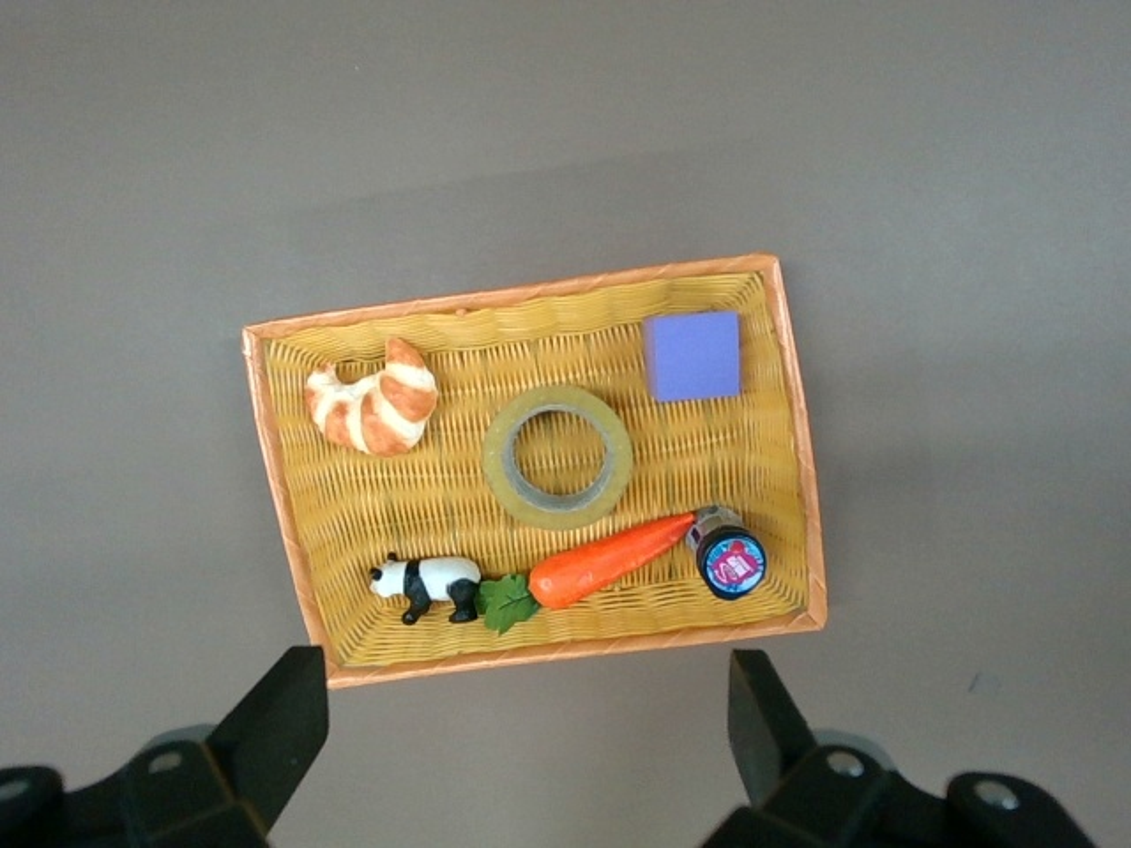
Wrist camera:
Suppose the robot's fingers can barely span the basket at 350,507. Would they span the tape?
A. yes
B. no
A
Suppose you set the tape and the basket at 350,507 one over the other. Which one could fully conceal the other beneath it, the basket at 350,507 or the tape?
A. the basket
B. the tape
A
Which way should the basket at 350,507 slide to reach the farther side edge of the photo, right or left?
A. left
B. right
B
